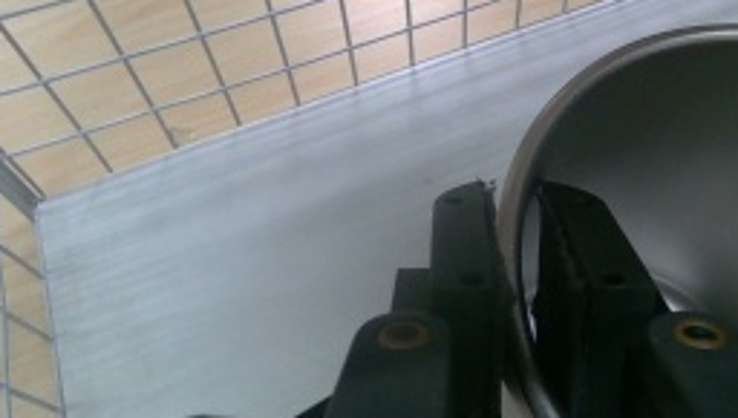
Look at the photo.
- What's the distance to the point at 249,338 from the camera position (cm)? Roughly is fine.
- 21 centimeters
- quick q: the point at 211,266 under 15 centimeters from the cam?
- no
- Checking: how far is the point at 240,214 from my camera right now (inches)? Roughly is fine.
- 9 inches
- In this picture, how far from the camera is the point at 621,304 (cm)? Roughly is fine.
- 7 centimeters
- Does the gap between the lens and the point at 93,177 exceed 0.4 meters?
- no
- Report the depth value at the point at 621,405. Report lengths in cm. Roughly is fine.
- 8 centimeters
